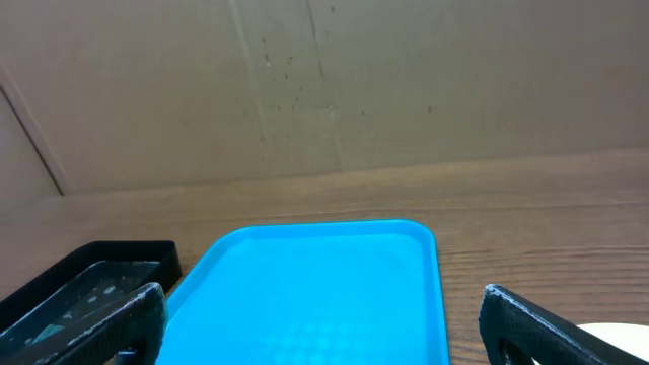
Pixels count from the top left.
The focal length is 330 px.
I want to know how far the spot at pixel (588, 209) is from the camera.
It's 38.5 centimetres away.
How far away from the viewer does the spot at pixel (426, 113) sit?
Around 55.8 centimetres.
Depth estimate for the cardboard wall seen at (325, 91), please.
Roughly 59.0 centimetres.
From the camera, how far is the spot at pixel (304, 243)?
44.2 centimetres.
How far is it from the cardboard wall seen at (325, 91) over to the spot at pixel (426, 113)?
About 18.1 centimetres.
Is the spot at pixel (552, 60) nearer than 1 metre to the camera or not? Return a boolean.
true
